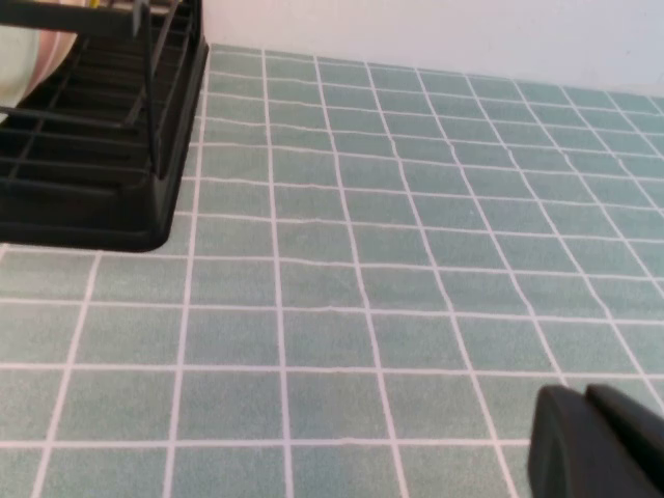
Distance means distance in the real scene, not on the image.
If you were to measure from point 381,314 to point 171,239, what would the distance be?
10.8 cm

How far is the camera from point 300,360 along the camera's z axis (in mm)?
265

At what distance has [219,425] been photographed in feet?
0.777

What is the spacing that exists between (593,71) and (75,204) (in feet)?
1.349

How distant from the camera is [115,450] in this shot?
0.223m

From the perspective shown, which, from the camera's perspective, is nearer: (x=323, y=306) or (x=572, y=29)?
(x=323, y=306)

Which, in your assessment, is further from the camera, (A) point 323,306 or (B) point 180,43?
(B) point 180,43

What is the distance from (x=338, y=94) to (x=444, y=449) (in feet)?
0.884

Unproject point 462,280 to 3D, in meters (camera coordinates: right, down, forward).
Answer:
(0.070, 0.012, 0.318)

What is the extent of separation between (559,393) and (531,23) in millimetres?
428

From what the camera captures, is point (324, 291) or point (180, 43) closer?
point (324, 291)

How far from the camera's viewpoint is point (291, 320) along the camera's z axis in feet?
0.919

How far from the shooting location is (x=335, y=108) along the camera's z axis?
16.61 inches

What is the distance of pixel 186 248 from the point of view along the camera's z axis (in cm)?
30.2

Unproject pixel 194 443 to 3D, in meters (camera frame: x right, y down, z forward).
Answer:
(-0.047, 0.068, 0.230)

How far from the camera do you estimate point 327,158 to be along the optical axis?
0.377 metres

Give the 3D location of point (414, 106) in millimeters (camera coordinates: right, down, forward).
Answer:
(64, -106, 441)

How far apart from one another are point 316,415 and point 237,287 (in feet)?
0.242

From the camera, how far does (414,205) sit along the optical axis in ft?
1.174

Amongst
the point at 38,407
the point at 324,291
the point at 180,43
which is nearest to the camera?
the point at 38,407

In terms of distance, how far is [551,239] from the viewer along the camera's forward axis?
35.7cm

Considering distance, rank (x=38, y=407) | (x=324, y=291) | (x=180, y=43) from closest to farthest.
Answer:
(x=38, y=407), (x=324, y=291), (x=180, y=43)

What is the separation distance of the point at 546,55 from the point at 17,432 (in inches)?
17.48
